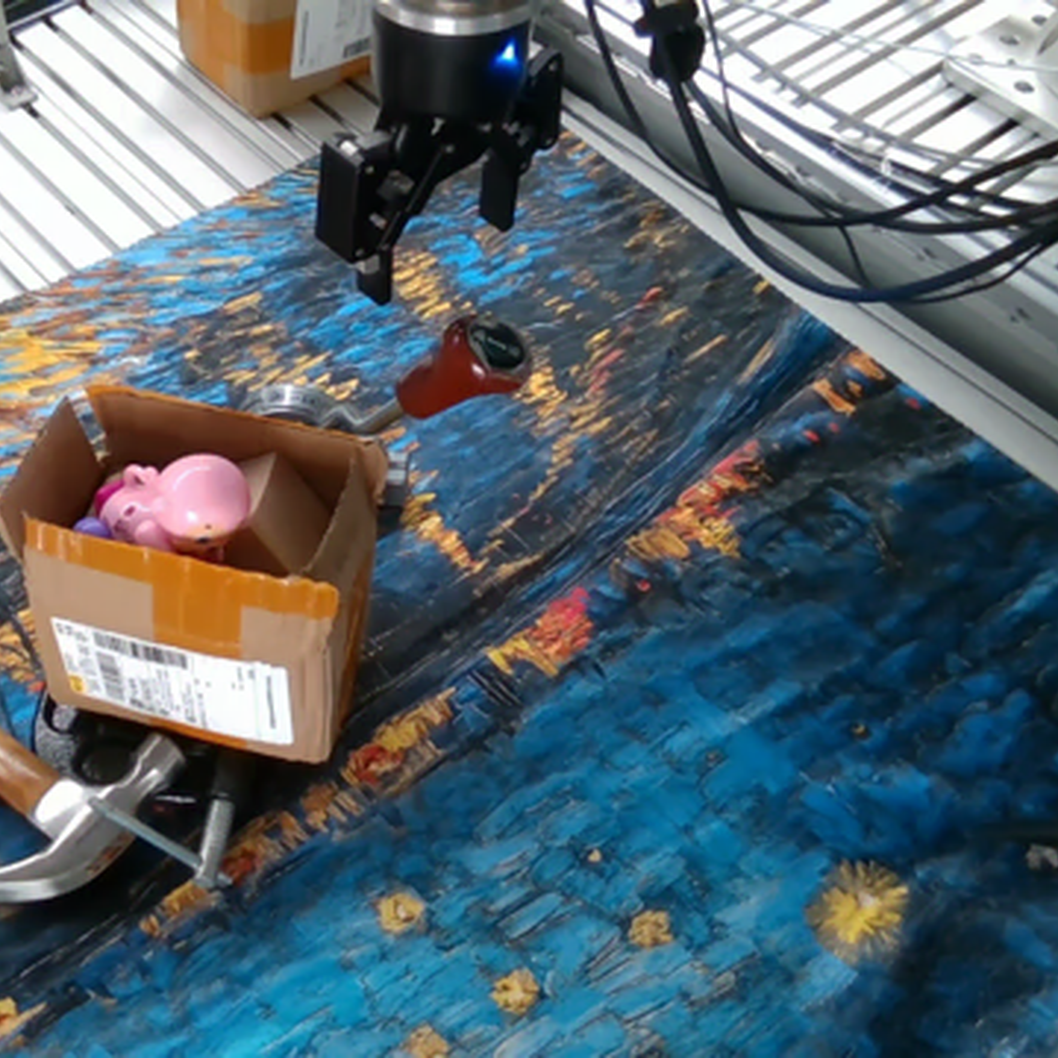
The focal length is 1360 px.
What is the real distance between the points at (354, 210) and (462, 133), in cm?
7.2
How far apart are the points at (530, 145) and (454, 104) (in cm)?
11.1
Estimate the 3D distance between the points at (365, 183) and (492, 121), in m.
0.077
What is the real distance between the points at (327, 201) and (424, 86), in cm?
7.5
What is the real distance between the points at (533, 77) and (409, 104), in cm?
9.7
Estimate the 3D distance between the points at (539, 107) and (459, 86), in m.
0.102
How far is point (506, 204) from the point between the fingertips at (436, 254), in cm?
4.7
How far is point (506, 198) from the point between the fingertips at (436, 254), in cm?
4.9
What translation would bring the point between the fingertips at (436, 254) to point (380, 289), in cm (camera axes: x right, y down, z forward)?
-3.0, 2.5, -3.2
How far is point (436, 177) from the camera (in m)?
0.673
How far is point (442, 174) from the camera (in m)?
0.685
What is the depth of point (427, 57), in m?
0.610
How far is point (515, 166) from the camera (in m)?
0.722
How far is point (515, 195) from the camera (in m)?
0.741
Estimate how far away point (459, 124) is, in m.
0.669
